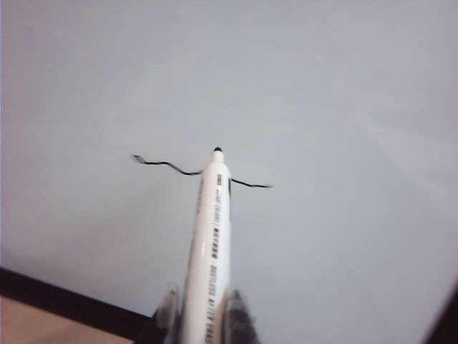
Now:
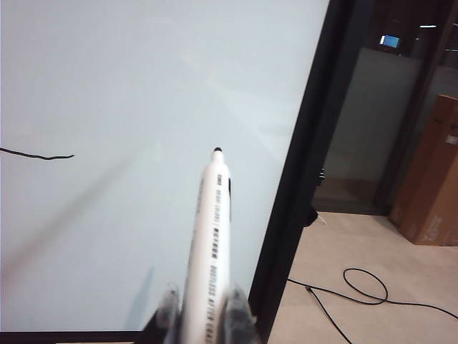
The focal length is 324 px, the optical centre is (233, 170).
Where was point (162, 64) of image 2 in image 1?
[369, 109]
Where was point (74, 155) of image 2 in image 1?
[270, 186]
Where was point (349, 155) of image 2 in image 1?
out of view
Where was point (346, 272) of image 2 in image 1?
out of view
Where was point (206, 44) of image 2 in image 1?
[421, 91]
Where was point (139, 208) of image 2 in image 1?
[319, 244]
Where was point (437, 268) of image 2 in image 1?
out of view
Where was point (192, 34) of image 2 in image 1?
[408, 81]
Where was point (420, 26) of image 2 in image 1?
out of view
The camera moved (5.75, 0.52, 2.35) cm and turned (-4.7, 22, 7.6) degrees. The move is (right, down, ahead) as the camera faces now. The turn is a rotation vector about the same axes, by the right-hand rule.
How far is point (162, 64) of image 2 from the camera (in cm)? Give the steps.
Same point in image 1: (369, 109)
Lens distortion: small
With the camera's turn undone = (369, 109) rotated by (4.7, -22, -7.6) degrees = (229, 78)
Shift in x = 229 − 162 = 67 px
Pixels from centre = 229 − 233 = -4 px
Depth = (focal length × move right − pixels from centre × move ahead) ÷ shift = (324 × 5.75 − (-4) × 2.35) ÷ 67 = (1863 − (-9.4)) ÷ 67 = 1872.4 ÷ 67 = 27.9 cm
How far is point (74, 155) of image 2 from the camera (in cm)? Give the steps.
Same point in image 1: (270, 186)
Lens distortion: small
With the camera's turn undone = (270, 186) rotated by (4.7, -22, -7.6) degrees = (144, 163)
Shift in x = 144 − 74 = 70 px
Pixels from centre = 144 − 233 = -89 px
Depth = (focal length × move right − pixels from centre × move ahead) ÷ shift = (324 × 5.75 − (-89) × 2.35) ÷ 70 = (1863 − (-209.15)) ÷ 70 = 2072.15 ÷ 70 = 29.6 cm
